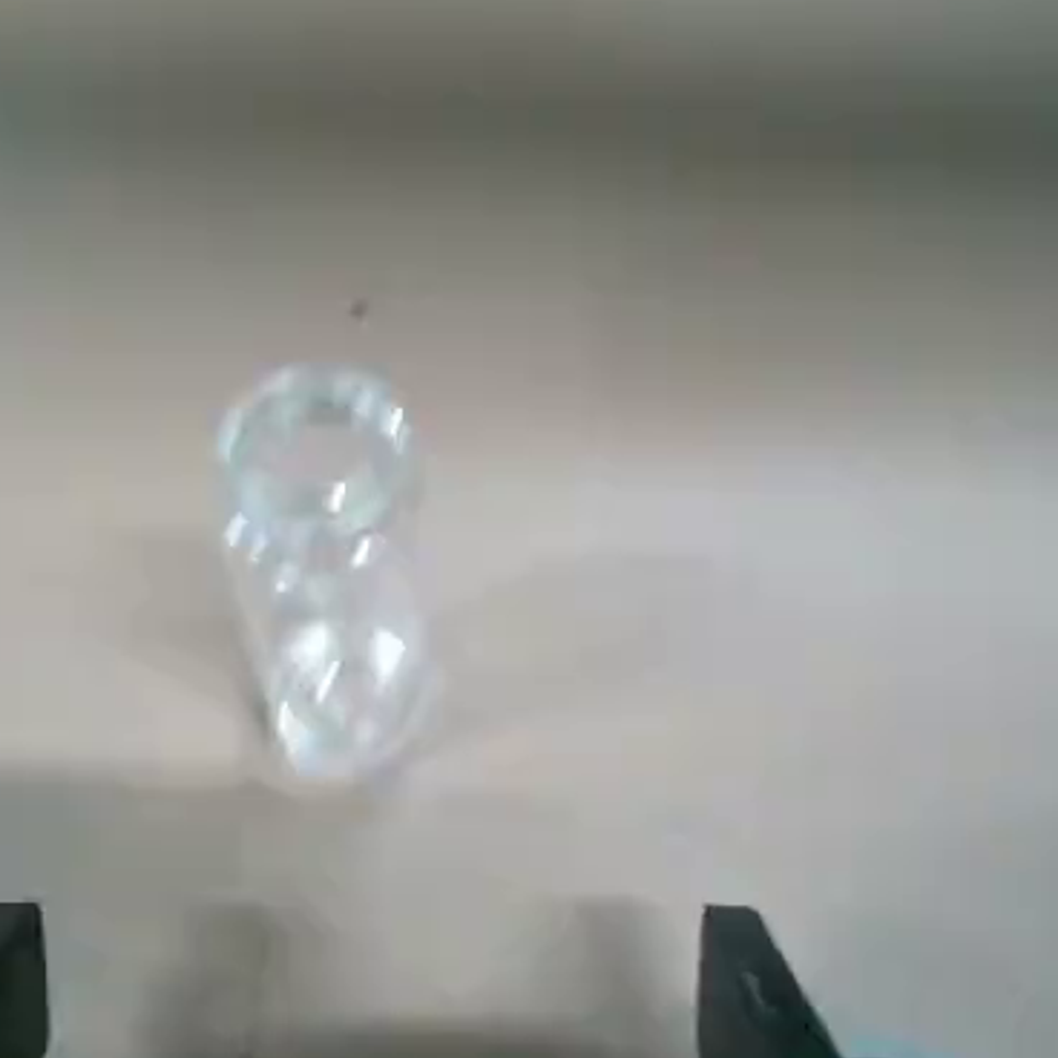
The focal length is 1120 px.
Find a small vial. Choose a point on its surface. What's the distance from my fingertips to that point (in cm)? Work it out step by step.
Where the fingertips would meet: at (383, 924), depth ≈ 15.6 cm
Small vial: at (317, 458), depth ≈ 19.3 cm
Ahead = object depth - fingertip depth = 19.3 - 15.6 = 3.7 cm
Right of the fingertips ≈ -1.3 cm
Down from the fingertips ≈ -6.9 cm
Straight-line distance = √(ahead² + right² + down²) = √(3.7² + (-1.3)² + (-6.9)²) = 7.9 cm
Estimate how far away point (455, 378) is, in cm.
23.4
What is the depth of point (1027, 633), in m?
0.20
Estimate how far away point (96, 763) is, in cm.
18.8
